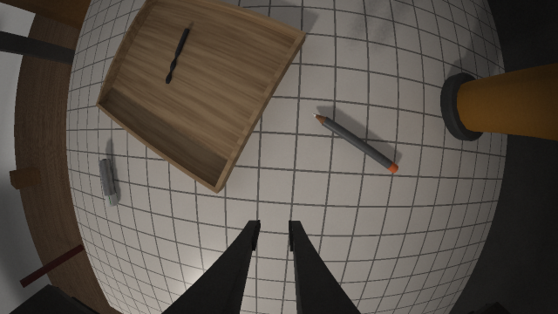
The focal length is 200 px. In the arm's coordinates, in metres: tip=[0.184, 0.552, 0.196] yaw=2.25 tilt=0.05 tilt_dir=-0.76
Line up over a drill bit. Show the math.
Drill bit: at (177, 54)
Spot straight below the gripper: (282, 185)
Offset right in the image ≈ -0.125 m
Offset up in the image ≈ 0.156 m
Image right, in the arm's axes = (cos(yaw), sin(yaw)) = (cos(2.25), sin(2.25)) = (-0.628, 0.778)
Image up, in the arm's axes = (-sin(yaw), cos(yaw)) = (-0.778, -0.628)
Move = offset right × image right + offset up × image up = -0.125 × (-0.628, 0.778) + 0.156 × (-0.778, -0.628) = (-0.043, -0.195) m
Target = tip + move = (0.184, 0.552) + (-0.043, -0.195) = (0.141, 0.357) m
Length of the move = √((-0.043)² + (-0.195)²) = 0.200 m
Lined up to begin with (within 0.02 m)? 0.200 ≥ 0.02, so no
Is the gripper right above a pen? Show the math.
Pen: at (357, 142)
Spot straight below the gripper: (282, 185)
Offset right in the image ≈ 0.078 m
Offset up in the image ≈ 0.047 m
Image right, in the arm's axes = (cos(yaw), sin(yaw)) = (cos(2.25), sin(2.25)) = (-0.628, 0.778)
Image up, in the arm's axes = (-sin(yaw), cos(yaw)) = (-0.778, -0.628)
Move = offset right × image right + offset up × image up = 0.078 × (-0.628, 0.778) + 0.047 × (-0.778, -0.628) = (-0.086, 0.031) m
Target = tip + move = (0.184, 0.552) + (-0.086, 0.031) = (0.098, 0.583) m
Length of the move = √((-0.086)² + 0.031²) = 0.091 m
Lined up (within 0.02 m)? 0.091 ≥ 0.02, so no
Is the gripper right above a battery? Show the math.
Battery: at (108, 182)
Spot straight below the gripper: (282, 185)
Offset right in the image ≈ -0.252 m
Offset up in the image ≈ -0.006 m
Image right, in the arm's axes = (cos(yaw), sin(yaw)) = (cos(2.25), sin(2.25)) = (-0.628, 0.778)
Image up, in the arm's axes = (-sin(yaw), cos(yaw)) = (-0.778, -0.628)
Move = offset right × image right + offset up × image up = -0.252 × (-0.628, 0.778) + (-0.006) × (-0.778, -0.628) = (0.163, -0.192) m
Target = tip + move = (0.184, 0.552) + (0.163, -0.192) = (0.347, 0.360) m
Length of the move = √(0.163² + (-0.192)²) = 0.252 m
Lined up (within 0.02 m)? 0.252 ≥ 0.02, so no
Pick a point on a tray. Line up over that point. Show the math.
Tray: at (200, 82)
Spot straight below the gripper: (282, 185)
Offset right in the image ≈ -0.093 m
Offset up in the image ≈ 0.117 m
Image right, in the arm's axes = (cos(yaw), sin(yaw)) = (cos(2.25), sin(2.25)) = (-0.628, 0.778)
Image up, in the arm's axes = (-sin(yaw), cos(yaw)) = (-0.778, -0.628)
Move = offset right × image right + offset up × image up = -0.093 × (-0.628, 0.778) + 0.117 × (-0.778, -0.628) = (-0.033, -0.146) m
Target = tip + move = (0.184, 0.552) + (-0.033, -0.146) = (0.151, 0.406) m
Length of the move = √((-0.033)² + (-0.146)²) = 0.150 m
Lined up to begin with (within 0.02 m)? 0.150 ≥ 0.02, so no
